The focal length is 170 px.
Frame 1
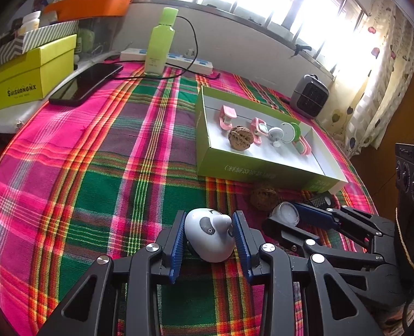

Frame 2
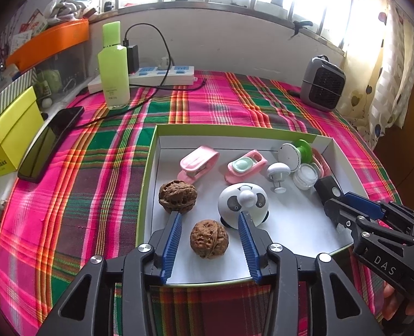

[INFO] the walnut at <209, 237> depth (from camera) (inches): 4
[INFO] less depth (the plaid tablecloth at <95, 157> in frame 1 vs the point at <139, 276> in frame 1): point at <139, 276> in frame 1
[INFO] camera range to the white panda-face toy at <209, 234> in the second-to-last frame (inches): 4
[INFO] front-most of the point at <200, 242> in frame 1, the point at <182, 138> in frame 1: point at <200, 242> in frame 1
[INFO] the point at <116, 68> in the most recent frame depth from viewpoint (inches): 8
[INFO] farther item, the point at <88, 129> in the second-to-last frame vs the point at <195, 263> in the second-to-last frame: point at <88, 129> in the second-to-last frame
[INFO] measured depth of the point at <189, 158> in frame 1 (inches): 7
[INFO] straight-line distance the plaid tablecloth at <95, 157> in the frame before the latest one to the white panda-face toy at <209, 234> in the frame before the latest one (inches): 5
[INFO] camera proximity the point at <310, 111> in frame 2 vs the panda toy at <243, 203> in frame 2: panda toy at <243, 203> in frame 2
